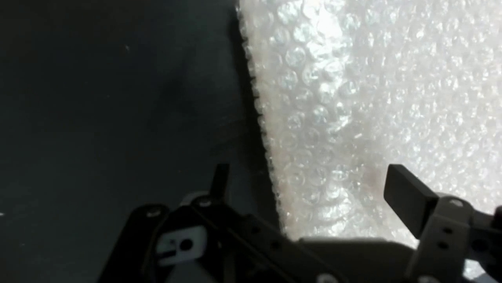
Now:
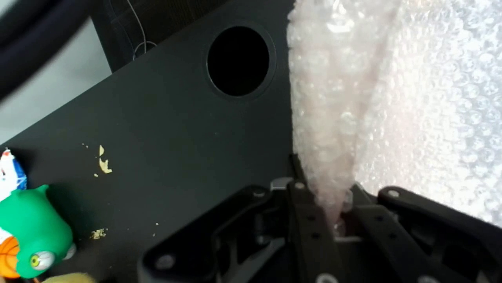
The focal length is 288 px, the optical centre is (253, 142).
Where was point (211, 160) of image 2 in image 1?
[127, 100]
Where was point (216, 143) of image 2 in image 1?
[137, 69]
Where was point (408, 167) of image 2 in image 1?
[423, 109]
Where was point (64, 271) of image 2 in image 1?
out of view
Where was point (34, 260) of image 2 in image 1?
out of view
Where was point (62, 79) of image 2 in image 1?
out of view
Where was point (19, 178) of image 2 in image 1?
out of view
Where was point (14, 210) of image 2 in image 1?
out of view
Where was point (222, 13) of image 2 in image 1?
out of view
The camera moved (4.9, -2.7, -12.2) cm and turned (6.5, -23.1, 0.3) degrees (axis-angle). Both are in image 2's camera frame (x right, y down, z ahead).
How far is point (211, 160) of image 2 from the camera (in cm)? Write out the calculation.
Same point in image 1: (127, 100)
Lens distortion: small
Without the rotation = (127, 100) rotated by (-6.5, 23.1, -0.3) degrees = (251, 136)
Shift in x = 251 − 211 = 40 px
Pixels from centre = 251 − 253 = -2 px
Depth = (focal length × move right − pixels from centre × move ahead) / shift = (288 × 4.9 − (-2) × (-12.2)) / 40 = (1411.2 − 24.4) / 40 = 1386.8 / 40 = 34.7 cm
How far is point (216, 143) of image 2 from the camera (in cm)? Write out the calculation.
Same point in image 1: (137, 69)
Lens distortion: small
Without the rotation = (137, 69) rotated by (-6.5, 23.1, -0.3) degrees = (260, 108)
Shift in x = 260 − 216 = 44 px
Pixels from centre = 260 − 253 = 7 px
Depth = (focal length × move right − pixels from centre × move ahead) / shift = (288 × 4.9 − 7 × (-12.2)) / 44 = (1411.2 − (-85.4)) / 44 = 1496.6 / 44 = 34.0 cm
